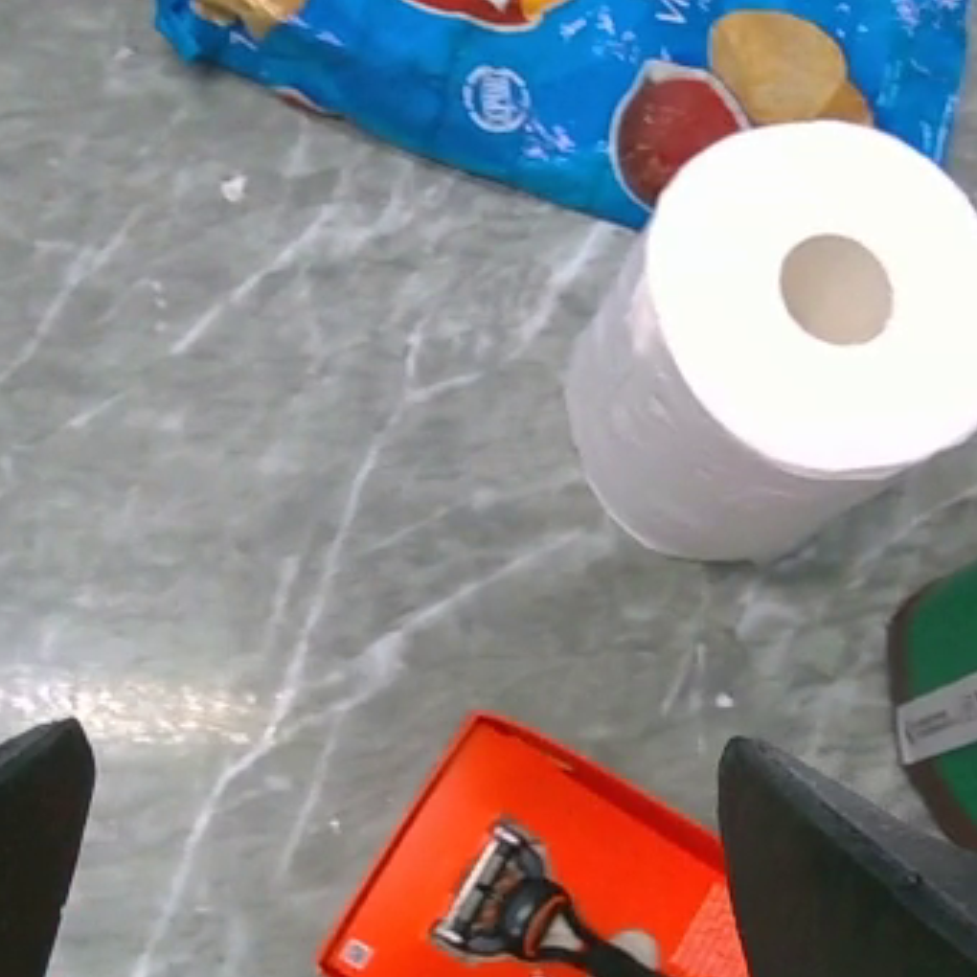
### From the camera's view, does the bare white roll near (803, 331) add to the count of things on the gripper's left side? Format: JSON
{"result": "no"}

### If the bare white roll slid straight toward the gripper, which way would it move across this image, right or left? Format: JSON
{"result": "left"}

